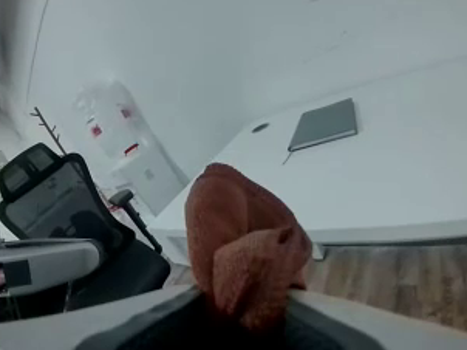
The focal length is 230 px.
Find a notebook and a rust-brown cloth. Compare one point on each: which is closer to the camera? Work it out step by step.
Notebook: pixel (325, 123), depth ≈ 55.1 cm
Rust-brown cloth: pixel (238, 245), depth ≈ 9.7 cm
Compare the depths: 9.7 < 55.1
Answer: rust-brown cloth
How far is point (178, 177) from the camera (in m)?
1.567
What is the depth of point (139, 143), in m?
1.470
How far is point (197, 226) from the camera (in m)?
0.114
